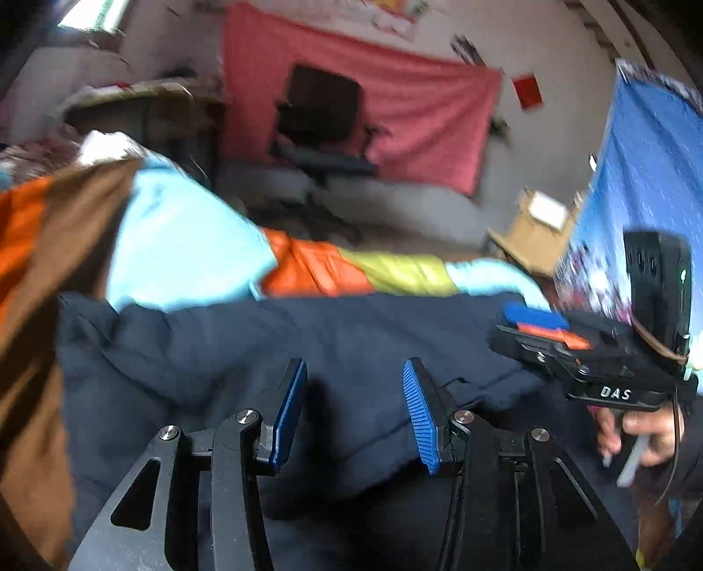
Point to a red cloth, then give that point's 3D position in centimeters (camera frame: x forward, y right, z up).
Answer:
[417,105], at (140.1, 42.5, 123.0)

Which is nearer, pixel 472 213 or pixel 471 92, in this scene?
pixel 471 92

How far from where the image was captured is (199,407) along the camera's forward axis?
12.0cm

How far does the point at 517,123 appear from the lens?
1549 millimetres

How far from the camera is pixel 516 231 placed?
1.40 m

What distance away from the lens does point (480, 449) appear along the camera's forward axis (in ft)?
0.20

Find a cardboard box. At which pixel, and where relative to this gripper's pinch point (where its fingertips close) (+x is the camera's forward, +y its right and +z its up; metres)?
[535,229], offset (1.113, 1.047, 0.411)

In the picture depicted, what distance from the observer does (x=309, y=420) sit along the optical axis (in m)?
0.13

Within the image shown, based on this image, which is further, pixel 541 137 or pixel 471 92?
pixel 541 137

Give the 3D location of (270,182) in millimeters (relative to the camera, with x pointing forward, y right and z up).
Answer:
(1565, -518, 716)

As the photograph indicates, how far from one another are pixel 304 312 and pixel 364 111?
1647 millimetres

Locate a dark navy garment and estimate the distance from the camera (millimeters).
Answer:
[307,350], 161 millimeters

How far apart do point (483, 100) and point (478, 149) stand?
0.40 m

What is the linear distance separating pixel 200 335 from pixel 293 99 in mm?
1410

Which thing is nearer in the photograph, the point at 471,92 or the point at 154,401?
the point at 154,401

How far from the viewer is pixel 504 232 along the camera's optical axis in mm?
2172

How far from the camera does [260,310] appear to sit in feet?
0.59

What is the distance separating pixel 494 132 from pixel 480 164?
298 millimetres

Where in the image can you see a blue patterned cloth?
(636, 175)

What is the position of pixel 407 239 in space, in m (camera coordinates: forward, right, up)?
(1.895, 0.399, 0.405)

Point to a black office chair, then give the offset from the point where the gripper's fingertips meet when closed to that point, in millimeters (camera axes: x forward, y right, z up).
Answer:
(320, 119), offset (1091, -165, 978)

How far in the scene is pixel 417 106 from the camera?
4.606 ft
